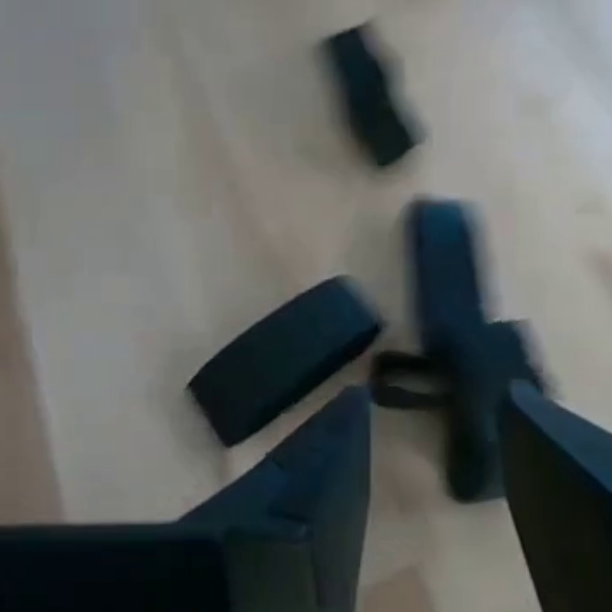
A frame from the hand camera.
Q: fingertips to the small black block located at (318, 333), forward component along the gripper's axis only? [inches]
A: The along-axis distance from the fingertips to the small black block located at (318, 333) works out to 1.9 inches.
